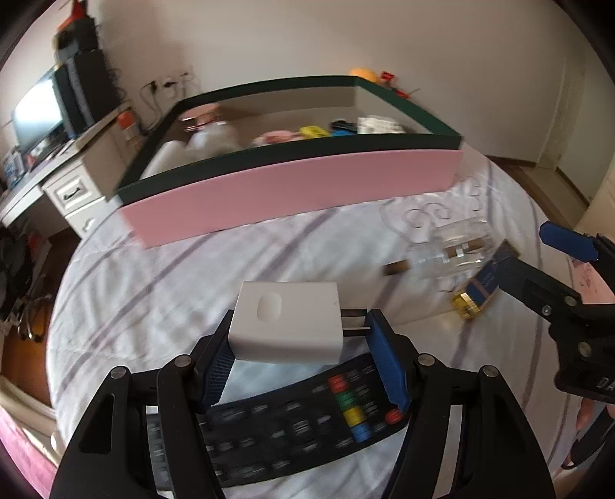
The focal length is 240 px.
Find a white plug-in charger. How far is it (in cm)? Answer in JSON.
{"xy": [286, 324], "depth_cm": 9.6}
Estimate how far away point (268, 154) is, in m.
0.135
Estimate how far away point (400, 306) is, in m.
0.127
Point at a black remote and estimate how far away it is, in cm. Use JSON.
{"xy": [300, 426], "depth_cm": 8.1}
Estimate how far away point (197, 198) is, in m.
0.143
